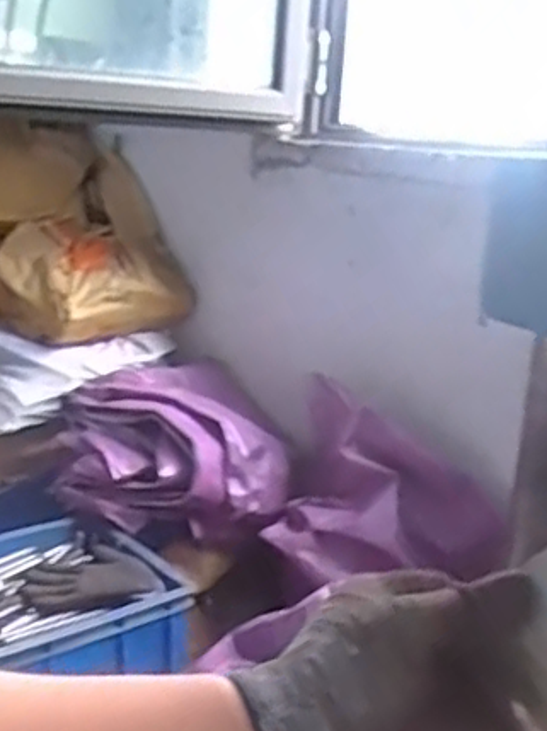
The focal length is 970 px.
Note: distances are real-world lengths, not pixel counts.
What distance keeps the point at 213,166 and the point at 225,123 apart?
142 mm

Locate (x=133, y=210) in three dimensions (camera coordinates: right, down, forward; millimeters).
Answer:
(-258, -284, 1799)

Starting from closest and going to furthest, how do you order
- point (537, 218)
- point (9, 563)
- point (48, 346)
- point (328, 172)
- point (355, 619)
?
point (355, 619) < point (537, 218) < point (9, 563) < point (328, 172) < point (48, 346)

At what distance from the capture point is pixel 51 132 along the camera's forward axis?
171.9cm

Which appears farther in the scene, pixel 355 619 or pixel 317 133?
pixel 317 133

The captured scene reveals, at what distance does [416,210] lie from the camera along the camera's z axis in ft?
4.753

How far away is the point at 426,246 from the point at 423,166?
140 millimetres

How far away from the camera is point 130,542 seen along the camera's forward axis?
1.310 metres

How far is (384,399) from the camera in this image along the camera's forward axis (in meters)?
1.367

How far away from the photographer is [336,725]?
1.263 feet

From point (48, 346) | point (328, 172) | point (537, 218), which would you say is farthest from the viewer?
point (48, 346)

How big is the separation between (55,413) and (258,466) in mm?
397

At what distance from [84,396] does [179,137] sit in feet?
1.598

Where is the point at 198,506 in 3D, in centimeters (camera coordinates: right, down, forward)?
(-10.2, 19.2, 130.9)

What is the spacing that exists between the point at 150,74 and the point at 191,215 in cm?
35.0

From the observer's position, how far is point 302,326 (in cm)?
169.9

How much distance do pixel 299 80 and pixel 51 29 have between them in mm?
1274

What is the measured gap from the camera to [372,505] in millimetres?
1337

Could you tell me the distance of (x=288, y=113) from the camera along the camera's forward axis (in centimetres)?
154.7

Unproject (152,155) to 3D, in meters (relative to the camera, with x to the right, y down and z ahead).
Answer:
(-0.217, -0.373, 1.751)

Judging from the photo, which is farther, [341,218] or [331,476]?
[341,218]

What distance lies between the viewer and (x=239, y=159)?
5.406 feet

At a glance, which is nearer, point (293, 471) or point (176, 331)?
point (293, 471)
